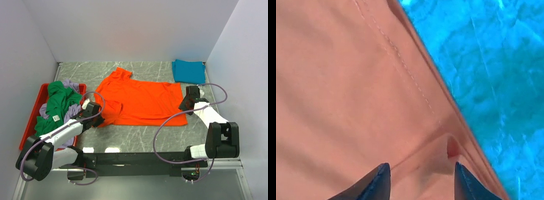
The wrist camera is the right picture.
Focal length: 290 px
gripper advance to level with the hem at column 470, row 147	3.1 centimeters
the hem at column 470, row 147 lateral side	right
